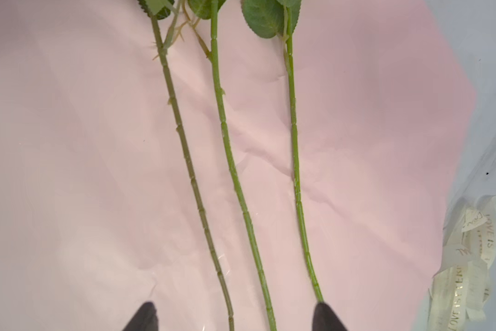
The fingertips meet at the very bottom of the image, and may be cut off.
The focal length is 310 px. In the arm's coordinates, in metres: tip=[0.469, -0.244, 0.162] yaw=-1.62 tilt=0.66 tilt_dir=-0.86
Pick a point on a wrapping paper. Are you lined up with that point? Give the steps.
Wrapping paper: pixel (2, 216)
Where the gripper would land if lowered vertically: (136, 219)
Gap right in the picture ≈ -0.075 m
Gap up in the picture ≈ 0.011 m
Picture right, in the arm's axes = (cos(yaw), sin(yaw)) = (cos(-1.62), sin(-1.62)) = (-0.049, -0.999)
Picture up, in the arm's axes = (-sin(yaw), cos(yaw)) = (0.999, -0.049)
Move = gap right × picture right + gap up × picture up = -0.075 × (-0.049, -0.999) + 0.011 × (0.999, -0.049) = (0.015, 0.074) m
New position = tip + move = (0.469, -0.244) + (0.015, 0.074) = (0.484, -0.170) m
Length of the move = √(0.015² + 0.074²) = 0.076 m
Lined up (within 0.02 m)? 0.076 ≥ 0.02, so no
